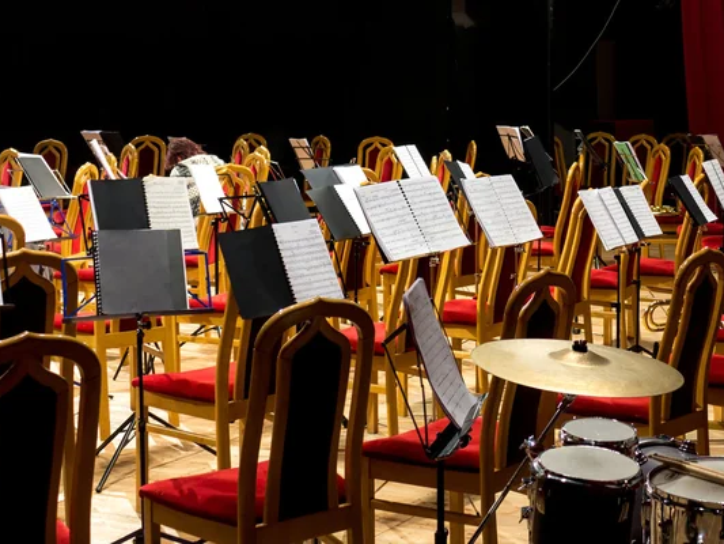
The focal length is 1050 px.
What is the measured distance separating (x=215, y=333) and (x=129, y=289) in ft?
12.0

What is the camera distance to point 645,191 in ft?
19.0

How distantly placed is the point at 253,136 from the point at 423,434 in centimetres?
796

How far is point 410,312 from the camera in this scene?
207cm

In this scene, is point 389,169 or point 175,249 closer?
point 175,249

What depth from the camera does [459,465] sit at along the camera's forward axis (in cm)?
280

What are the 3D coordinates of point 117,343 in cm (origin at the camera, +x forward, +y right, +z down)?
(409, -95, 28)

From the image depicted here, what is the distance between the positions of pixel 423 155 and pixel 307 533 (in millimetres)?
9140

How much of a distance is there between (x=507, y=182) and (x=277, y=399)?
2.18 meters

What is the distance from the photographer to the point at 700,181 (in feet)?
19.6

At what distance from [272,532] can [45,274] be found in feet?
4.06

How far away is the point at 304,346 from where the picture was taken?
2359 millimetres

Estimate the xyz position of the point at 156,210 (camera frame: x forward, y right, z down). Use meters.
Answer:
(4.05, -0.79, -0.24)

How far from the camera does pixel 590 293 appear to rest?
5180 millimetres

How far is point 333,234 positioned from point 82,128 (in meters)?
7.74

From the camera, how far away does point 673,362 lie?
312 centimetres

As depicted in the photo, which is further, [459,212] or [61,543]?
[459,212]

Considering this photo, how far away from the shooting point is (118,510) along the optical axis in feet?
11.7

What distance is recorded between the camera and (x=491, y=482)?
8.95ft

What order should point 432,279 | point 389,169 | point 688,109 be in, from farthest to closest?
point 688,109
point 389,169
point 432,279

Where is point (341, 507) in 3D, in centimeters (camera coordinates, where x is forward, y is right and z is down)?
(254, -5, 57)

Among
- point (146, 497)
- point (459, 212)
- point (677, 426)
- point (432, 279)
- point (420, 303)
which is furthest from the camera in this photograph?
point (459, 212)

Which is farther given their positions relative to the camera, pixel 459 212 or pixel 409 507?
pixel 459 212
